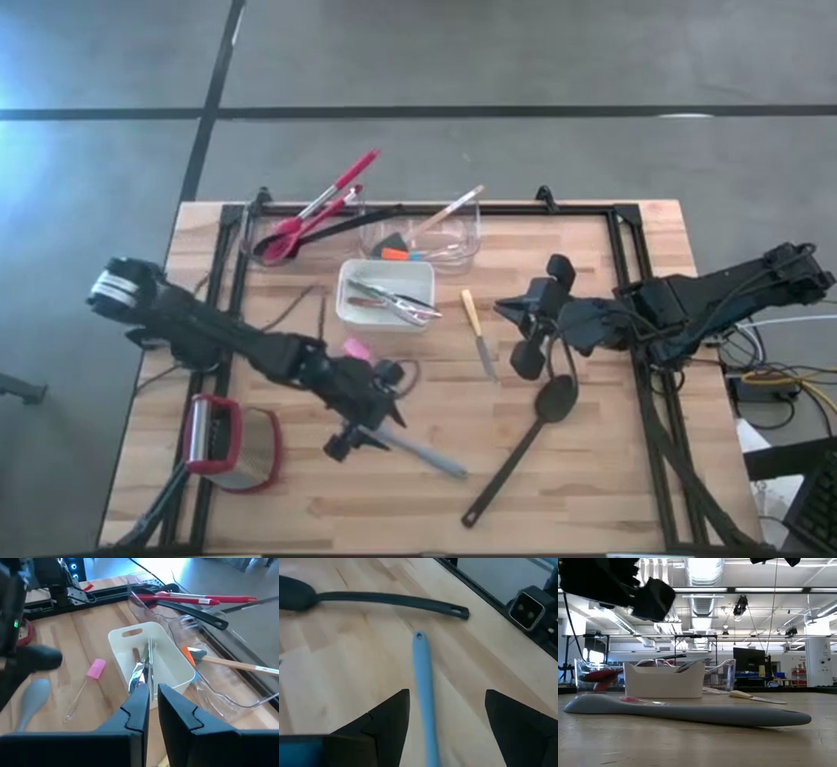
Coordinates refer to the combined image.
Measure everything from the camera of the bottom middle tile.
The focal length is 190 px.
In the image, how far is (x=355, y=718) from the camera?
0.216m

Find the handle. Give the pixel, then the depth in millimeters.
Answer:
(422, 676), 233 millimeters

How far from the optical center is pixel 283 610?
317 millimetres

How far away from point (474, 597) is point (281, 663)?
0.305 meters

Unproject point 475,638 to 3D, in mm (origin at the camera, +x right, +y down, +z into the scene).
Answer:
(84, -35, 270)

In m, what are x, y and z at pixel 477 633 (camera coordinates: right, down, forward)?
(0.089, -0.043, 0.274)

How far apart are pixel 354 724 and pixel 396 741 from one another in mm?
23

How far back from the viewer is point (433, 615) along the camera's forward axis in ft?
0.975

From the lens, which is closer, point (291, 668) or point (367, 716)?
point (367, 716)

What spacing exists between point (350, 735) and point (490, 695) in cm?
7.0

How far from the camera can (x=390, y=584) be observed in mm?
346

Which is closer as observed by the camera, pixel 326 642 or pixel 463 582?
pixel 326 642

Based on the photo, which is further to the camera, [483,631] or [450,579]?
[450,579]

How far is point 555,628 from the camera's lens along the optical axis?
0.238m

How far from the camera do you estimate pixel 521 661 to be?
24.5 cm

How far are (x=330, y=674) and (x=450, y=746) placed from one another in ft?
0.563

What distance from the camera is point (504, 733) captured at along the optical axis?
82mm

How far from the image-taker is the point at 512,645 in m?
0.259
